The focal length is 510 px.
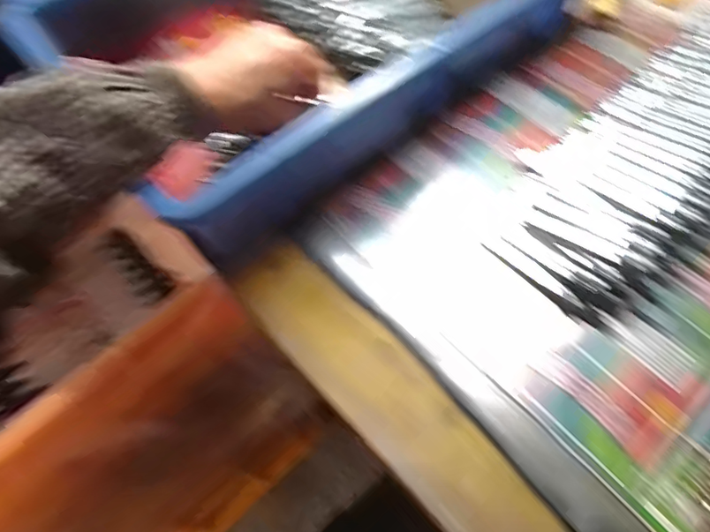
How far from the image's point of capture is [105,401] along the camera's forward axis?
1.756ft

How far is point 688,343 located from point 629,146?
0.500 ft

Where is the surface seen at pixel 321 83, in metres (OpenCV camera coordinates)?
(-0.024, -0.150, 0.416)

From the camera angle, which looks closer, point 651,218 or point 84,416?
point 651,218

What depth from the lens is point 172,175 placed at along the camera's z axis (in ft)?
1.12

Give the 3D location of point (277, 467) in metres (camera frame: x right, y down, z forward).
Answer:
(-0.114, 0.321, 0.891)

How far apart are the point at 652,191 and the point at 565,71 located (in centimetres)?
16.9

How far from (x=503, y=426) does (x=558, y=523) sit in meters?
0.06

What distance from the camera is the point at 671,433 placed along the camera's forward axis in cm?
28.4

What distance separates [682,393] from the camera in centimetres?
29.5

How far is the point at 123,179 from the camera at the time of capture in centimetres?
32.1

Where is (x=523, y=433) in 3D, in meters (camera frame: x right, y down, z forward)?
(0.100, 0.097, 0.296)

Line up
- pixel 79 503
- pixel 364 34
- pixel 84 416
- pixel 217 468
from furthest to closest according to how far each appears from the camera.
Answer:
pixel 217 468 → pixel 79 503 → pixel 84 416 → pixel 364 34

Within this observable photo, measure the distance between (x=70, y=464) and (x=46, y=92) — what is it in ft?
1.31

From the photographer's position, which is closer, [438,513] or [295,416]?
[438,513]

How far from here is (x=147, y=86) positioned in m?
0.32

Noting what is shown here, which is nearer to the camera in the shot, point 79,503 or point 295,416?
point 79,503

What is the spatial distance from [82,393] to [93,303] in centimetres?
29.5

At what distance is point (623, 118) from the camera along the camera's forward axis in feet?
1.25

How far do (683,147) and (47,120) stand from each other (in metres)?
0.41

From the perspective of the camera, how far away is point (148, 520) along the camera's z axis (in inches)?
28.65

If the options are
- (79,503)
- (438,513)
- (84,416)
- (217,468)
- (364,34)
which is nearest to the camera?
(438,513)

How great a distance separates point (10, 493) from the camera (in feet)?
1.71
